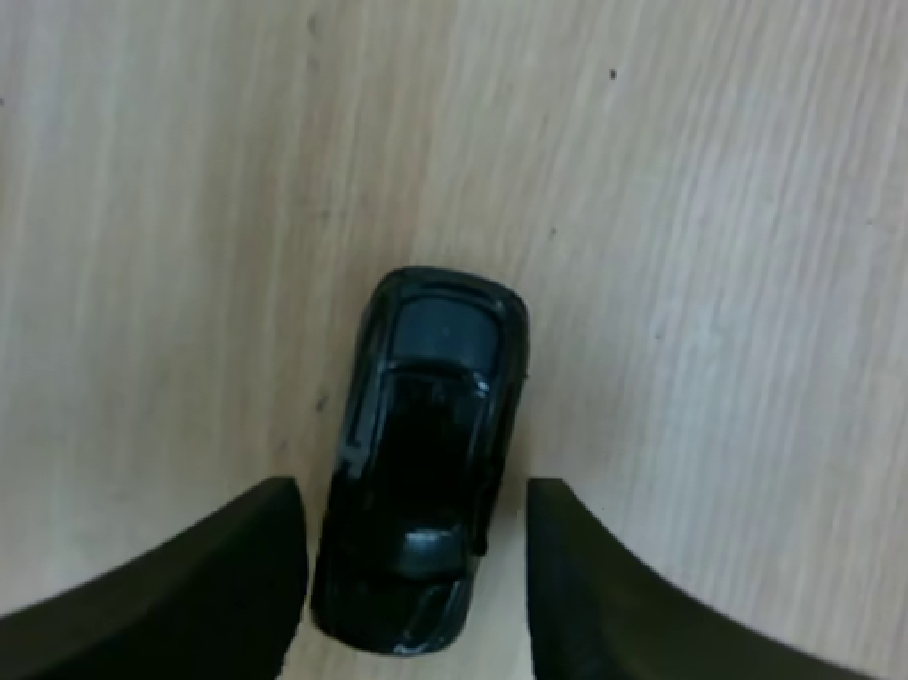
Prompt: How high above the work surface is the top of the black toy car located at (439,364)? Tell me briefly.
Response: It reaches 1.8 centimeters.

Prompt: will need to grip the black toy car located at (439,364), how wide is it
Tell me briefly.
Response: I'd put it at 2.6 centimeters.

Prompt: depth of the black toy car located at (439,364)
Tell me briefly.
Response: Somewhere near 10.8 centimeters.

